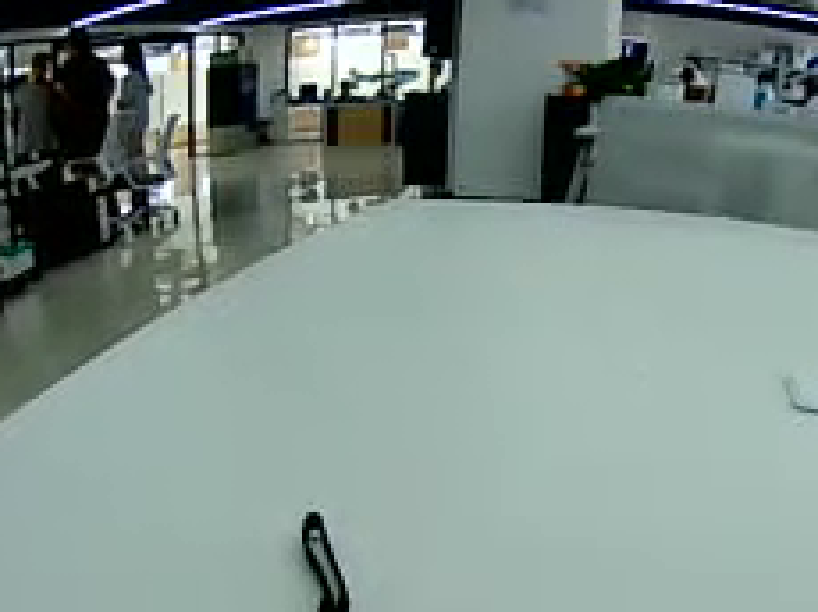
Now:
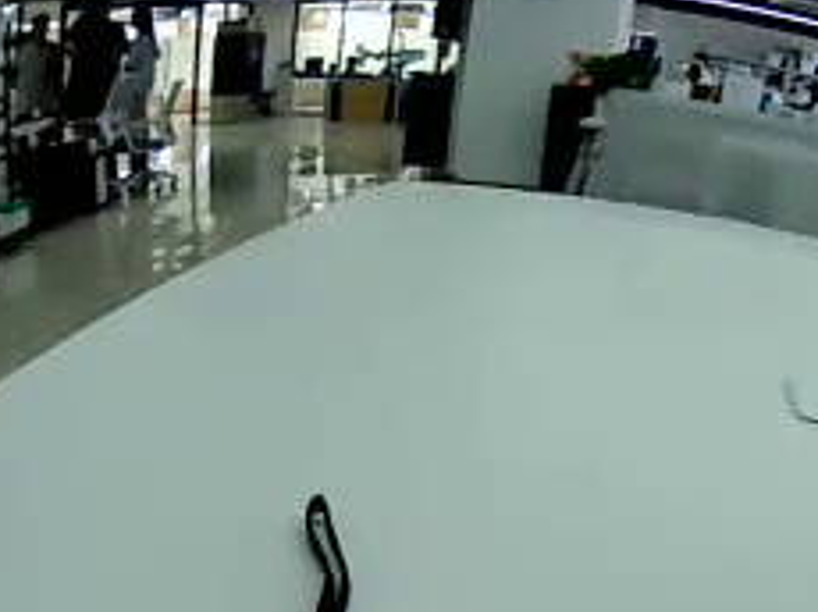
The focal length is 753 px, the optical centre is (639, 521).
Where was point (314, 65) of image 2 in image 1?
[308, 92]
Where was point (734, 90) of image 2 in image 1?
[728, 90]
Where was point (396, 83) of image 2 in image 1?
[391, 104]
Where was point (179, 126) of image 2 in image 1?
[177, 160]
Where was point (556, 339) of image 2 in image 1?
[554, 346]
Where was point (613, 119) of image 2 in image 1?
[608, 126]
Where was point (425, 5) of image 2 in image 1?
[414, 25]
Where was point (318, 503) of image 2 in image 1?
[313, 520]
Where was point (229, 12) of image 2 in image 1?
[220, 44]
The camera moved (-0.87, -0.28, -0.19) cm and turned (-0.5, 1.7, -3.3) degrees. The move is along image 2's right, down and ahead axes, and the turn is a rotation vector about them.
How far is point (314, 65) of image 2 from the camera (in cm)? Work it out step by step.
Match in image 1: (308, 92)
Lens distortion: too large to triangulate
Estimated depth ≈ 480.2 cm
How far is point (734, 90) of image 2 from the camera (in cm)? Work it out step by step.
Match in image 1: (728, 90)
Lens distortion: too large to triangulate
Estimated depth ≈ 477.6 cm
